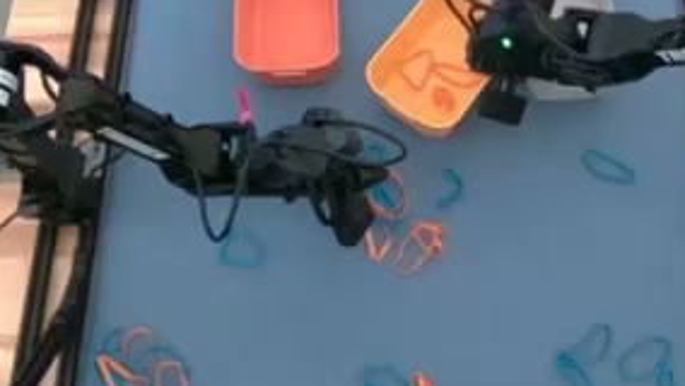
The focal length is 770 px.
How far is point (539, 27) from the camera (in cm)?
84.4
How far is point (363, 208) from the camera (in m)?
0.90
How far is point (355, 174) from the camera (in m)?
0.95
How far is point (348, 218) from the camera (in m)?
0.90
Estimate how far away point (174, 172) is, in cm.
83.3
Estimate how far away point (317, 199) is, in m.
0.96
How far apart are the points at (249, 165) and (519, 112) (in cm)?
35.3
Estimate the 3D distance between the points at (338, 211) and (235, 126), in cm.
16.1
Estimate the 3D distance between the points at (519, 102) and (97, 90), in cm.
51.3
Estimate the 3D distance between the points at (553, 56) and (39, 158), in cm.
56.8
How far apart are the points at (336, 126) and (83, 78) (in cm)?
30.1
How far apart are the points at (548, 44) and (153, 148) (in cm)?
43.8
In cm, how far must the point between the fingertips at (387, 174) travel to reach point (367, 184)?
3.9
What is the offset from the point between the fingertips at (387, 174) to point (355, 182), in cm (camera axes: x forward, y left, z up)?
-7.2, 3.7, 0.0
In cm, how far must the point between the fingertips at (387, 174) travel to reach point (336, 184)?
9.7
